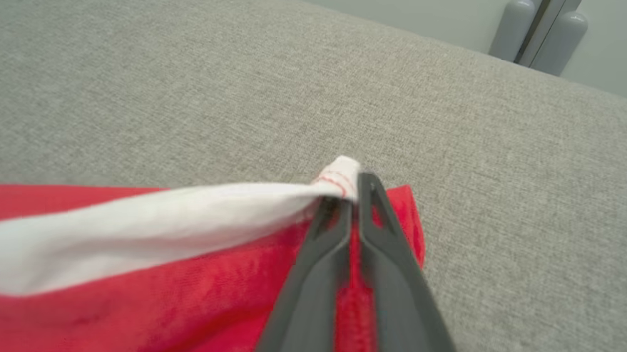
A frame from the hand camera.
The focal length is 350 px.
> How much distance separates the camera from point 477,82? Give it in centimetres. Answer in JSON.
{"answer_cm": 19.6}
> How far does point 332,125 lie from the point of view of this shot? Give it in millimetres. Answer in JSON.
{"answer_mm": 174}
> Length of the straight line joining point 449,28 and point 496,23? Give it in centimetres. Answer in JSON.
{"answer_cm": 7.0}
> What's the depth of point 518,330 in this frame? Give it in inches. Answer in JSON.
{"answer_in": 4.6}
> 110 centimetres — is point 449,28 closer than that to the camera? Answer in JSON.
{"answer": true}
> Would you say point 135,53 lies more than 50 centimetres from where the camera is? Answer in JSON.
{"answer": false}
